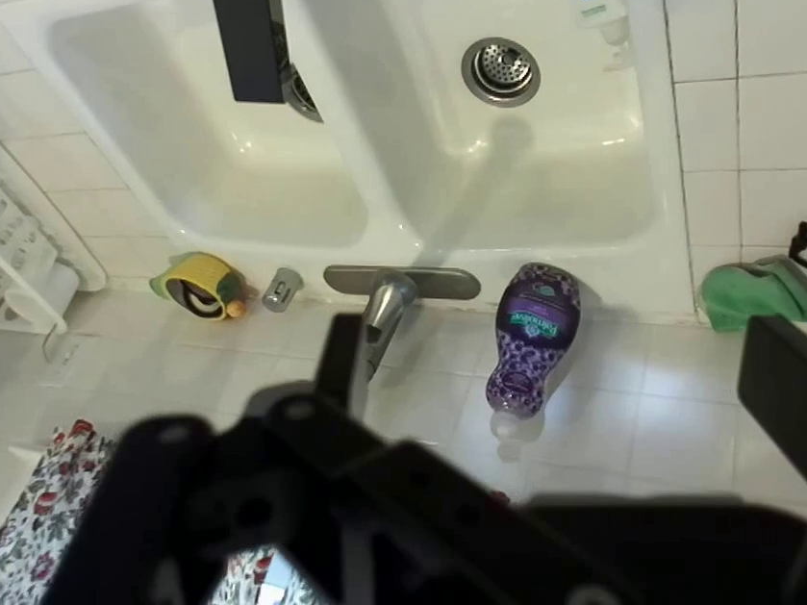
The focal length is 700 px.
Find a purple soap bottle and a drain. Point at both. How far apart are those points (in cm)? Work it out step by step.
Purple soap bottle: pixel (541, 303), depth: about 90.0 cm
Drain: pixel (497, 63), depth: about 98.4 cm
Offset across the image: about 33.4 cm
Depth offset = 98.4 - 90.0 = 8.4 cm
Distance = sqrt(offset across the image^2 + depth offset^2) = sqrt(33.4^2 + 8.4^2) = 34.4 cm
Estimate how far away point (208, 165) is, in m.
1.240
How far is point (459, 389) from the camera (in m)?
0.987
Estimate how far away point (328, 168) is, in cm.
119.2
